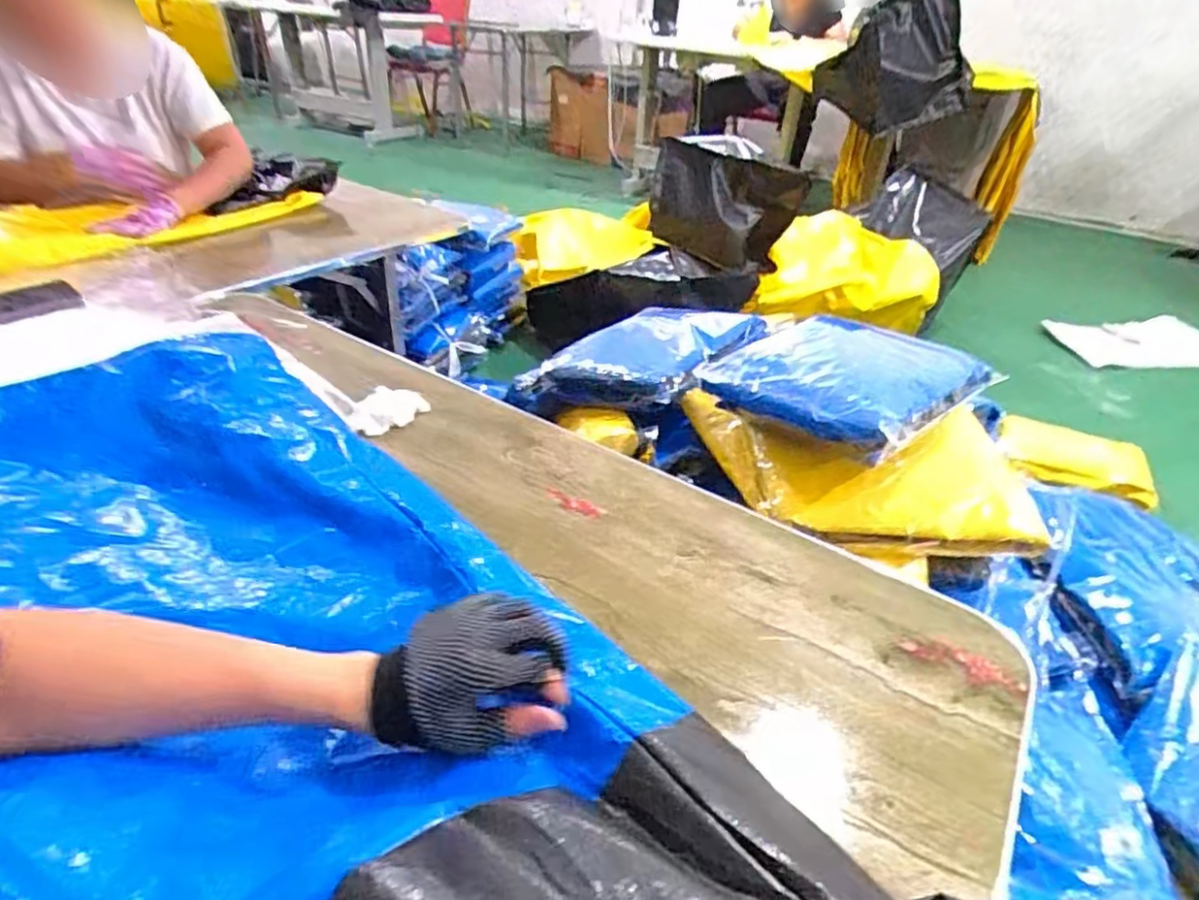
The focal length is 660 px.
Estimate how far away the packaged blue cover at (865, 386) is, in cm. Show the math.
Endpoints: (696, 372), (998, 380)
Physical span ≈ 38.7 cm
Apparent span = √((998 − 696)² + (380 − 372)²) = 302 px
Depth = focal length × physical span ÷ apparent span = 660 × 38.7 ÷ 302 = 84.6 cm
